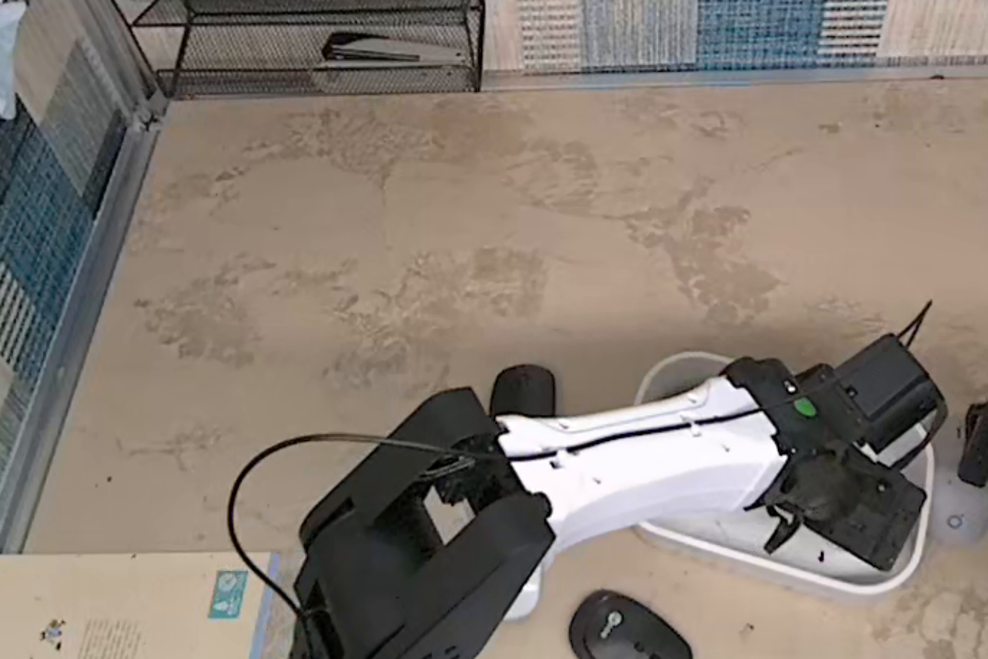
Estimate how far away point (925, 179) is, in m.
1.15
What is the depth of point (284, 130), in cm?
119.5
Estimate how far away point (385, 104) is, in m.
1.21
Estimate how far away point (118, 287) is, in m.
1.07
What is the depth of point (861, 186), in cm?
113.3
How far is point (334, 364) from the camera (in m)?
1.01
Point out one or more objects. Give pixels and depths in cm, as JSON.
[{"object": "black Lecoo mouse", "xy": [618, 639], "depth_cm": 82.8}]
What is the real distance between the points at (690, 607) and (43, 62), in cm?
81.3
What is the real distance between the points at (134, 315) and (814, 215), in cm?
67.3
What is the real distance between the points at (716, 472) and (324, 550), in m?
0.20
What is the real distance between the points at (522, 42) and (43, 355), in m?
0.58
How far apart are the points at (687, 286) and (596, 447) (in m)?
0.51
